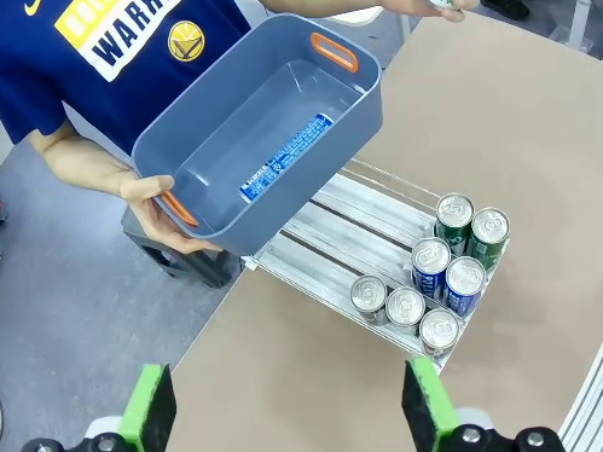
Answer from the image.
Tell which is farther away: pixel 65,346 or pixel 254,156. pixel 65,346
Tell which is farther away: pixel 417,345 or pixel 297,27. pixel 417,345
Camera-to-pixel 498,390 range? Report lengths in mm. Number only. 578
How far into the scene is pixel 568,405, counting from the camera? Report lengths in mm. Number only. 535
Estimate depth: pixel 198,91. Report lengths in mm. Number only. 536
